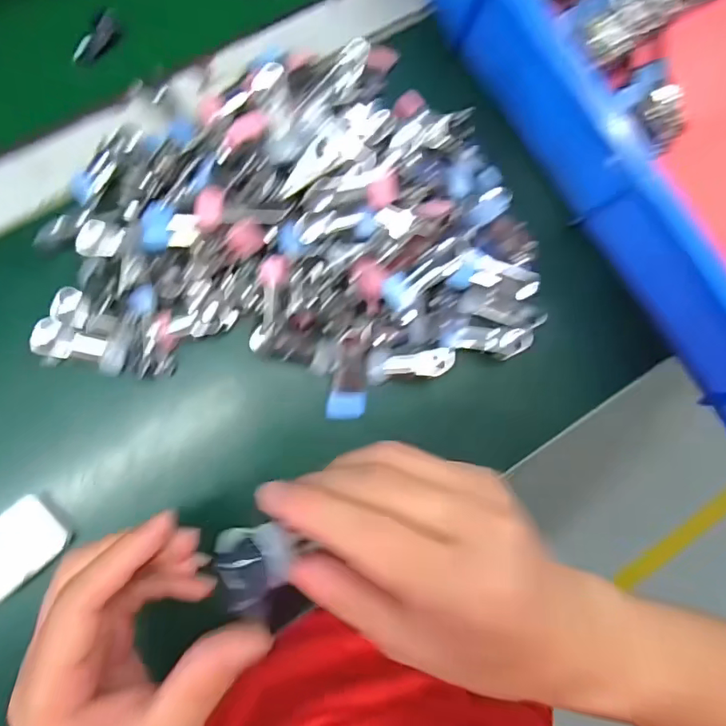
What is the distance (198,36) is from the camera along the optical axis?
443 mm

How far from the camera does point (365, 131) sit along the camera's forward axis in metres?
0.322

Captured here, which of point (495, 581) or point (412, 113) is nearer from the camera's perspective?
point (495, 581)

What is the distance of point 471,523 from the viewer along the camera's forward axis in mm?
185

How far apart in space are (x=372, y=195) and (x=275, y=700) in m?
0.364

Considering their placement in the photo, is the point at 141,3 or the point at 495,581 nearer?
the point at 495,581

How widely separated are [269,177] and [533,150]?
190 millimetres

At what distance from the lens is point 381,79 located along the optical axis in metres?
0.353

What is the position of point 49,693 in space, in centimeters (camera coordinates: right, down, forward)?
(-11.5, 12.0, 17.2)

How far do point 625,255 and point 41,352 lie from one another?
1.218ft

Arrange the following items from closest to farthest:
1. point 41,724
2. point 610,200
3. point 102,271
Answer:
point 41,724 < point 102,271 < point 610,200

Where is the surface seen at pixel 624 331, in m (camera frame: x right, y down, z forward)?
(0.186, -0.022, 0.393)

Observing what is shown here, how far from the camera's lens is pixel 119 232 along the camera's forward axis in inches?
11.69

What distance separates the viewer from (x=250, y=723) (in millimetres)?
362

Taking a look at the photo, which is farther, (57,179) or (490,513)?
(57,179)

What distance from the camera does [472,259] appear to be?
0.337 meters

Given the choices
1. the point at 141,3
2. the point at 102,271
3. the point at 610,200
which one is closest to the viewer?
the point at 102,271

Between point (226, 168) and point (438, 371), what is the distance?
0.581ft

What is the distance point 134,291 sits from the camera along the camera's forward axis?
294mm

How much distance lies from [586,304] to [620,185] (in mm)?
96

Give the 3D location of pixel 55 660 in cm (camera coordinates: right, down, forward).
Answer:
(-11.3, 10.9, 17.4)

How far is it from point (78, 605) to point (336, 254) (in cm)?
23.0

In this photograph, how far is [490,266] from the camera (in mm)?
341
